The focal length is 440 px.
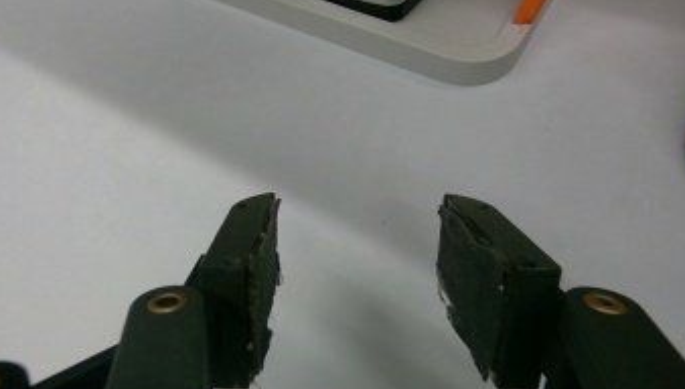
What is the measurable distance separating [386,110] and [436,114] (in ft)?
0.062

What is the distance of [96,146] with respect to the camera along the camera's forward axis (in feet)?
0.546

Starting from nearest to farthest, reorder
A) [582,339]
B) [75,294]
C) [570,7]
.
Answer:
[582,339] < [75,294] < [570,7]

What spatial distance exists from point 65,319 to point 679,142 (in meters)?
0.210

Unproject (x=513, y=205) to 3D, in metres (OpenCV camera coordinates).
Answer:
(0.056, 0.004, 0.146)

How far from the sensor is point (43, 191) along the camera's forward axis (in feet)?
0.514

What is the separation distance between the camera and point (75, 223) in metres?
0.149

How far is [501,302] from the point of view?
71 mm

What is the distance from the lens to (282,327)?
128mm

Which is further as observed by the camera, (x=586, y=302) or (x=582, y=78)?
(x=582, y=78)

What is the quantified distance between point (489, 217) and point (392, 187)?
0.216ft

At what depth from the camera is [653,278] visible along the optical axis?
13.2 cm

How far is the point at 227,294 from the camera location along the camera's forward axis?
69 mm

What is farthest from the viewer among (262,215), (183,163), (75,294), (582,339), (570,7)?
(570,7)

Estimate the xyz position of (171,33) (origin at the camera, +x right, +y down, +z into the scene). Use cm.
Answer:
(-7.9, -7.4, 20.0)

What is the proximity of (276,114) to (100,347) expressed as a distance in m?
0.100

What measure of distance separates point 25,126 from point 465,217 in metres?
0.180

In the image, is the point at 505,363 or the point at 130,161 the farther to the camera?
the point at 130,161

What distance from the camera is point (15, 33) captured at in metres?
0.207

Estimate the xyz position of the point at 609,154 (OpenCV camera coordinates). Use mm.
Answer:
(91, -14, 155)

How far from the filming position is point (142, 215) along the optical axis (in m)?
0.149

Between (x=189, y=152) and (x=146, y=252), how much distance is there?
4.1 centimetres

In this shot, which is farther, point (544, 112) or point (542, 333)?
point (544, 112)
